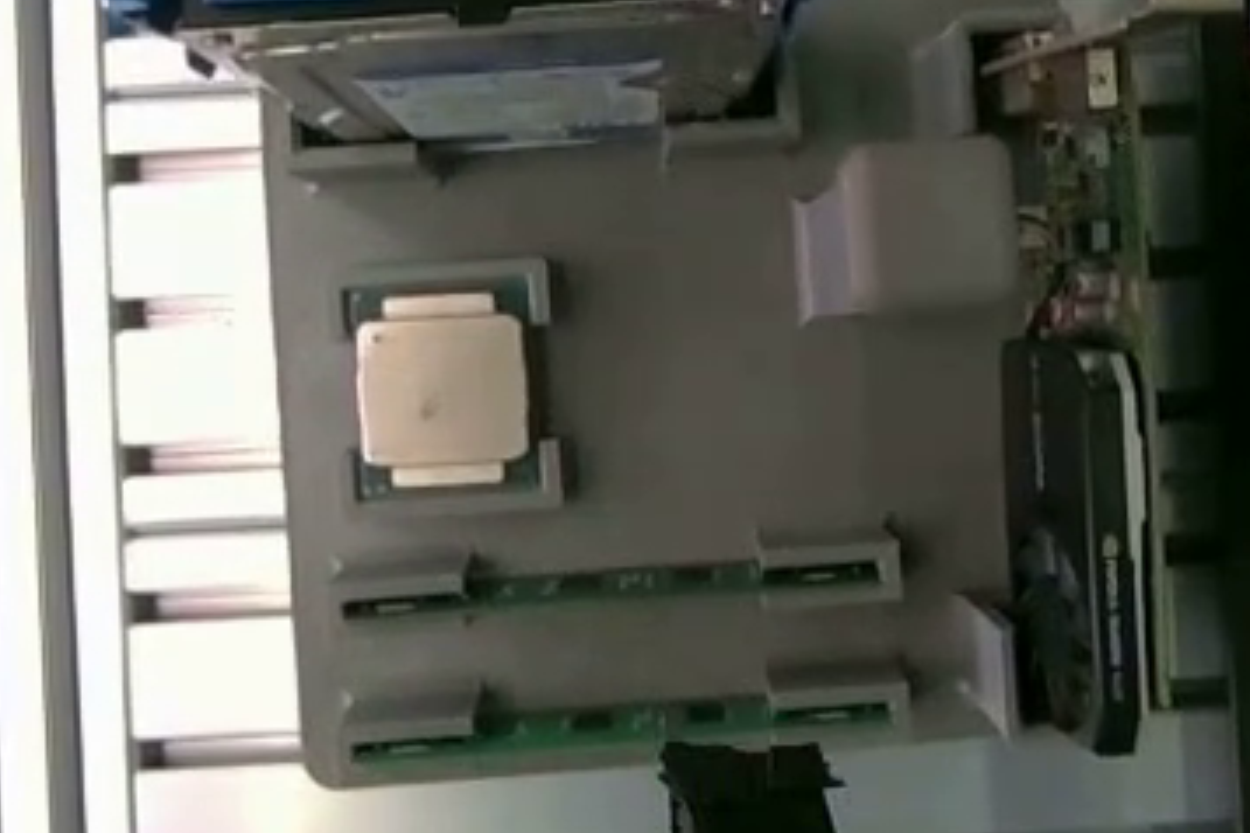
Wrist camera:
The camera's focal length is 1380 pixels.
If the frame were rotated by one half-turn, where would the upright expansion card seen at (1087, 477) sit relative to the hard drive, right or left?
left

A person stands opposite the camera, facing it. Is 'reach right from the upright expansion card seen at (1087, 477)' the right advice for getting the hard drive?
yes

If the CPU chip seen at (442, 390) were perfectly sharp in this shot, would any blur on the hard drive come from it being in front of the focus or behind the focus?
in front of the focus

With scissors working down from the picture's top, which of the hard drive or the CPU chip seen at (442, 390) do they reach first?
the hard drive

